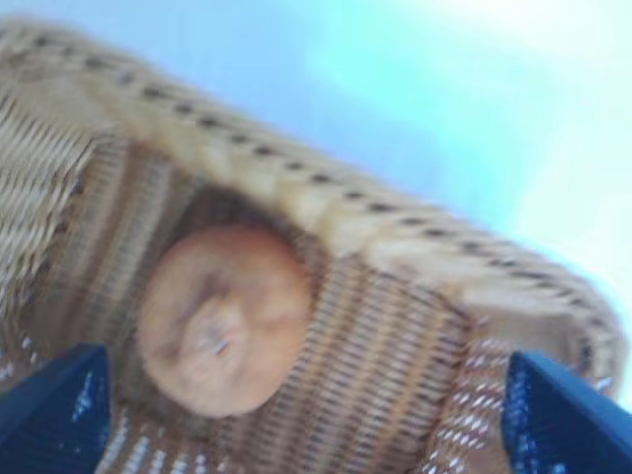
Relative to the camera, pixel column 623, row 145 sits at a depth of 11.6 in.
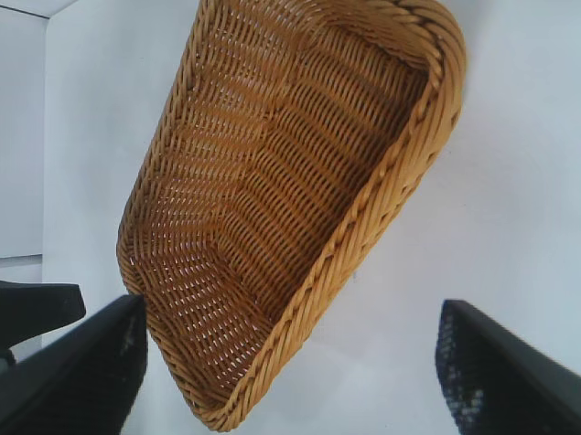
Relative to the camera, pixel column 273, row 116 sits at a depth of 13.9 in.
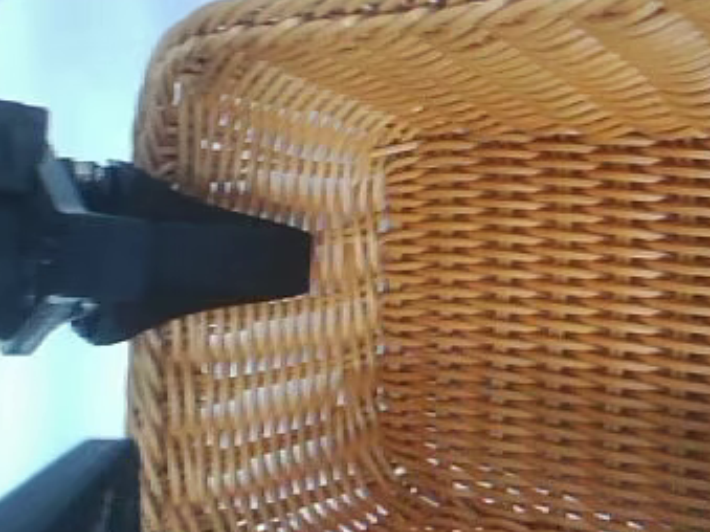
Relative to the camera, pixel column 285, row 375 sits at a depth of 14.1 in.
